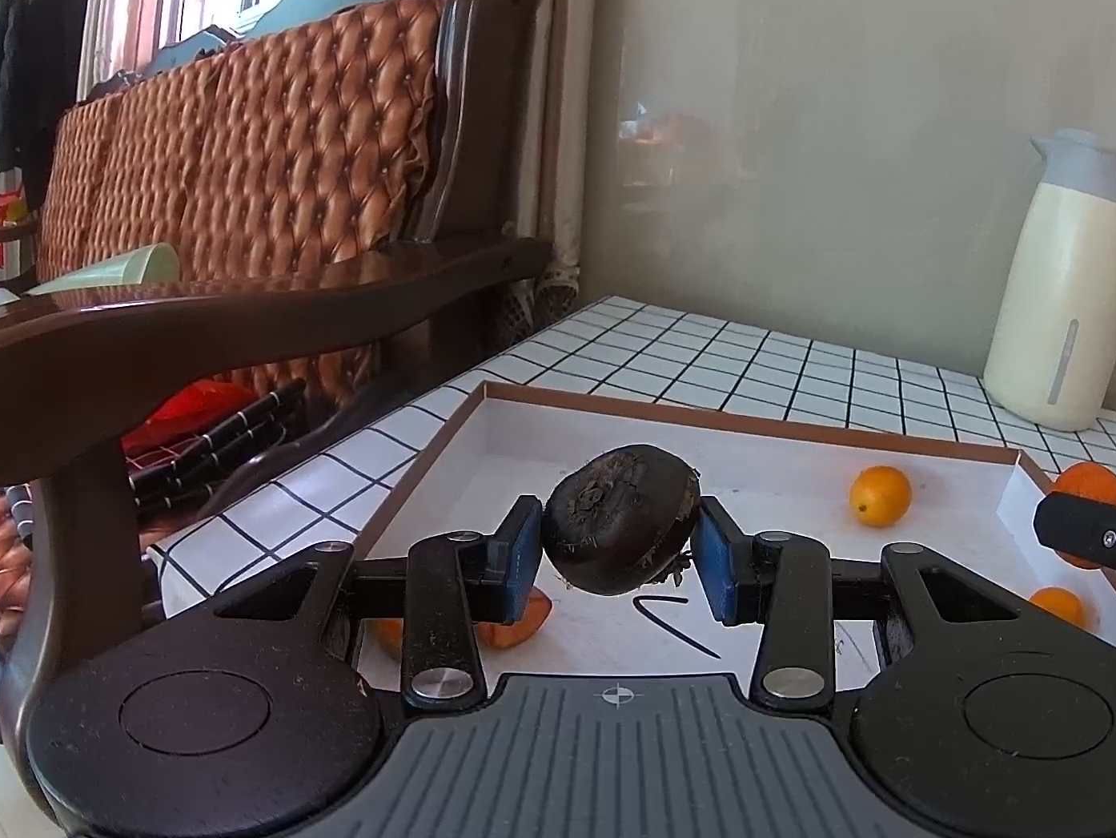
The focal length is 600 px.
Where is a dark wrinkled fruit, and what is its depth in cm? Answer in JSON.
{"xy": [620, 519], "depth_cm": 12.7}
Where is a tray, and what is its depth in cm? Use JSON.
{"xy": [514, 440], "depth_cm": 33.7}
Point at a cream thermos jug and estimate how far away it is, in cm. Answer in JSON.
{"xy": [1061, 324], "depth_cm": 41.8}
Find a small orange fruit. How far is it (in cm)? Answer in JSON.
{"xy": [883, 490], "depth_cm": 29.3}
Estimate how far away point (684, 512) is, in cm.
12.9
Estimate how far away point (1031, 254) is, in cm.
43.9
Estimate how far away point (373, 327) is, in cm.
42.6
